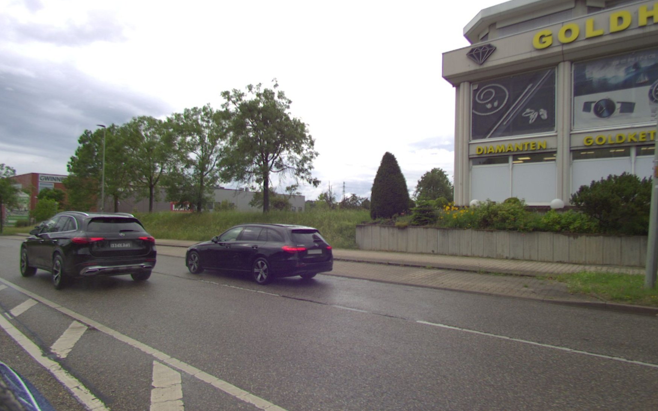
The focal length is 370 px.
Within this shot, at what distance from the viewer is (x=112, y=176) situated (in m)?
40.2

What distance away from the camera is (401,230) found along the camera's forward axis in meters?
17.6

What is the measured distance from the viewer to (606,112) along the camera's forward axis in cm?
1763

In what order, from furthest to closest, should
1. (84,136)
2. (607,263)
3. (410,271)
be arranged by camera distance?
(84,136) > (607,263) > (410,271)

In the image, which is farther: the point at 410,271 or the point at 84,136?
the point at 84,136

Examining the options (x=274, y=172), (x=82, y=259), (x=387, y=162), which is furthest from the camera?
(x=274, y=172)

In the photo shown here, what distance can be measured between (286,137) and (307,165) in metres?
2.64

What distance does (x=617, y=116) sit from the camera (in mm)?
17357

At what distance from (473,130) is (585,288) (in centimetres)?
1475

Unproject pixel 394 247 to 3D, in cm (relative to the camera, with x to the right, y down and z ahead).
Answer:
(317, 196, 1803)

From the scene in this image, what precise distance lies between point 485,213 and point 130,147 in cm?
4318

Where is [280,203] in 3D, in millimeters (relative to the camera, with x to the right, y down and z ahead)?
(-9783, -323, 74875)

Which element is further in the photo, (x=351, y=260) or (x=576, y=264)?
(x=576, y=264)

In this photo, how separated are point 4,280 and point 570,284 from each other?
1400cm

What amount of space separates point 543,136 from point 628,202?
7.71 meters

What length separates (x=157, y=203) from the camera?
43.7 m

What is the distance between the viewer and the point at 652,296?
694cm

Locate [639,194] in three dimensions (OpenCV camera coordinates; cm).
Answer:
(1048, -35, 1274)

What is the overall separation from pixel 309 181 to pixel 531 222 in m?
15.3

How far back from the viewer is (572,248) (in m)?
13.5

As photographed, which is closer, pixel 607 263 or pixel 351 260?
pixel 351 260

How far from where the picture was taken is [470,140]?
2157 cm

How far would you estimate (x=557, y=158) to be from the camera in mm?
21476
